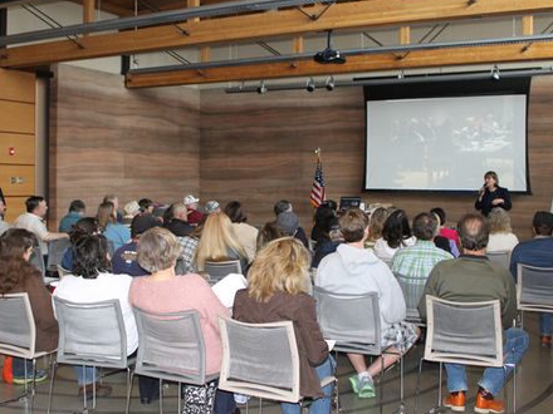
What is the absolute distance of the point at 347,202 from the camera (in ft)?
42.9

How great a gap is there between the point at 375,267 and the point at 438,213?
344 centimetres

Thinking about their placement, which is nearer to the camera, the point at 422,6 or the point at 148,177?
the point at 422,6

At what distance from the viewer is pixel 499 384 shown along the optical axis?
14.5ft

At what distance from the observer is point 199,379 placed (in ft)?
11.5

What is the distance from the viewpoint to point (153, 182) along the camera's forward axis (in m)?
14.6

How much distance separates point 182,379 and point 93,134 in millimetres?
10365

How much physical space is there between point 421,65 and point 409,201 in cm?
360

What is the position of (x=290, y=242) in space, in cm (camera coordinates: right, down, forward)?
(8, 19, 351)

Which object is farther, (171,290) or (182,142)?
(182,142)

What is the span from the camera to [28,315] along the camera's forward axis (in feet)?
13.0

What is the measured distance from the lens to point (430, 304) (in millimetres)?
4052

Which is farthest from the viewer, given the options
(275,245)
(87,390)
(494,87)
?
(494,87)

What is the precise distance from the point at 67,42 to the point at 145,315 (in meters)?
8.61

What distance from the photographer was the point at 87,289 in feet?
13.2

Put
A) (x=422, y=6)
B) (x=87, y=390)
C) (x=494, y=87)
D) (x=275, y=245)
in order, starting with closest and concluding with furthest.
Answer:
1. (x=275, y=245)
2. (x=87, y=390)
3. (x=422, y=6)
4. (x=494, y=87)

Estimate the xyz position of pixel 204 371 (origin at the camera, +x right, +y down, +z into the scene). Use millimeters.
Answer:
(-386, 882, 3466)

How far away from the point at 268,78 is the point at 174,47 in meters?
3.16

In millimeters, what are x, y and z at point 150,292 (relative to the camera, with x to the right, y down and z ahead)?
(-720, 491, 3691)

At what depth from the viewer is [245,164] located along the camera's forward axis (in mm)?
15803

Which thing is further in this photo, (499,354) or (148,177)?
(148,177)

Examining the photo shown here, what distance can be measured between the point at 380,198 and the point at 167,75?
5255mm

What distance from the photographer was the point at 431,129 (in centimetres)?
1370
